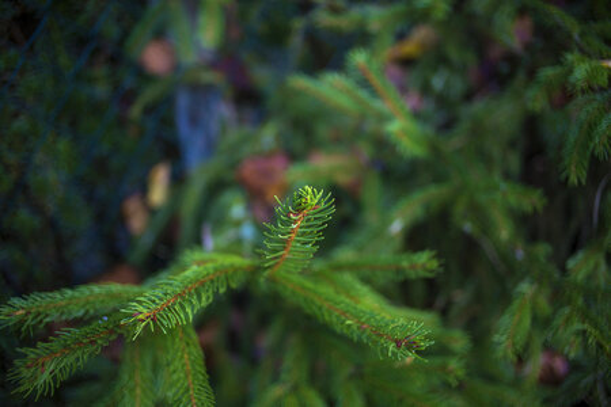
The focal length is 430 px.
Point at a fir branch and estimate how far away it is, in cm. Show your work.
Pixel: (353, 316)
Endpoints: (272, 278), (422, 349)
Span in the image = √((422 − 272)² + (349 − 278)²) = 166 px
Physical span ≈ 9.5 cm
Depth = focal length × physical span / span in the image = 430 × 9.5 / 166 = 24.6 cm
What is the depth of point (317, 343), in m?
0.341
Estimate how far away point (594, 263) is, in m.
0.312
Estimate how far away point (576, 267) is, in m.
0.315
